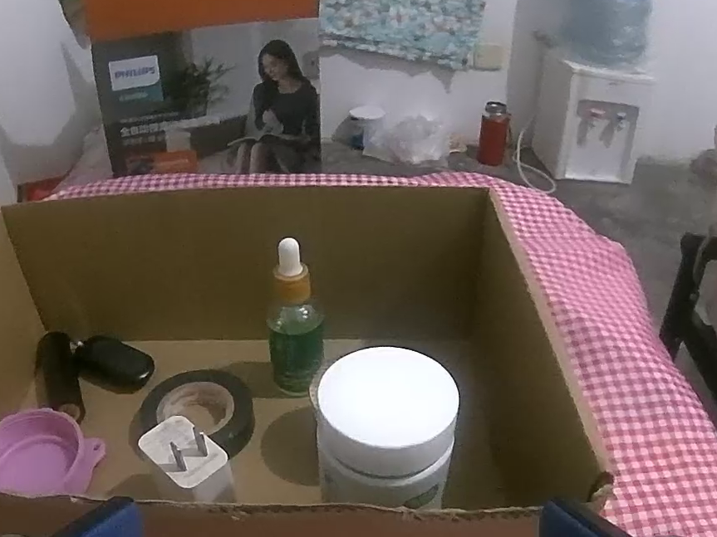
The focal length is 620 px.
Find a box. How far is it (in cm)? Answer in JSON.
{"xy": [414, 266], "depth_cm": 35.9}
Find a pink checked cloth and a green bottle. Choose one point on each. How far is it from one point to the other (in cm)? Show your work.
Pink checked cloth: pixel (678, 483), depth ≈ 30.3 cm
Green bottle: pixel (295, 322), depth ≈ 32.5 cm
Offset in the image plane ≈ 22.7 cm
Depth offset = 32.5 − 30.3 = 2.2 cm
Distance = √(offset in the image plane² + depth offset²) = √(22.7² + 2.2²) = 22.8 cm
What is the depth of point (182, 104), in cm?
105.8
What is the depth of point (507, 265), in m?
0.290
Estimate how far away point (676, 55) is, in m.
1.496
